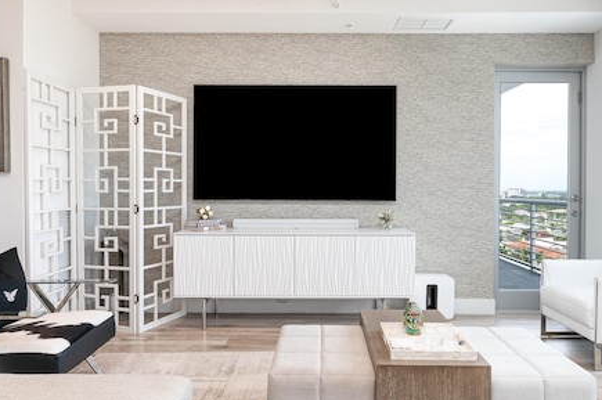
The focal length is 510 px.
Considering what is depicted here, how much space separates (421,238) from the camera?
4.51 metres

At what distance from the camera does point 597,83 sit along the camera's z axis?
4.35 m

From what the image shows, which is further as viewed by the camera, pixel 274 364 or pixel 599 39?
pixel 599 39

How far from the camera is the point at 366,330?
98.5 inches

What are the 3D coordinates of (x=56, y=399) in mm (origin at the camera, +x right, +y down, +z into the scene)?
(-695, 566, 1477)

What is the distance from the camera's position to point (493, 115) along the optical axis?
444 centimetres

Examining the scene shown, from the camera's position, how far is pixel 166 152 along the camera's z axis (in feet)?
13.6

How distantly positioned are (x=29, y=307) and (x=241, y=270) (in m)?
1.48

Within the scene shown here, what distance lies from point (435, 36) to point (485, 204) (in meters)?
1.55

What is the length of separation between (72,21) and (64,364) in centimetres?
284

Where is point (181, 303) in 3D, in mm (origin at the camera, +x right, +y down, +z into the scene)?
(-1039, 908, 4503)

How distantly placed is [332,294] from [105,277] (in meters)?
1.83

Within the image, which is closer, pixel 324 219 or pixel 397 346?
pixel 397 346

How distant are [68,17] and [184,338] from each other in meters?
2.64

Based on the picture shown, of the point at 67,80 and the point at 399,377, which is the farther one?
the point at 67,80

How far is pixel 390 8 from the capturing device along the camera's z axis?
3934mm

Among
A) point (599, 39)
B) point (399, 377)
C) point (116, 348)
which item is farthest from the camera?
point (599, 39)

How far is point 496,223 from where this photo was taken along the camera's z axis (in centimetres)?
454

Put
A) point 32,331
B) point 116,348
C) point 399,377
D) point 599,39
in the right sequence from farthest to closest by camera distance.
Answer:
point 599,39
point 116,348
point 32,331
point 399,377

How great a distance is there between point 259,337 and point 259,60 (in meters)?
2.35

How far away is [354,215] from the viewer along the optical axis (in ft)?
14.8

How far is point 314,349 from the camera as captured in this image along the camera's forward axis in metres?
2.28

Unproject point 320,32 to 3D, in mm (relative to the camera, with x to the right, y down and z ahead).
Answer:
(173, -1470, 4436)
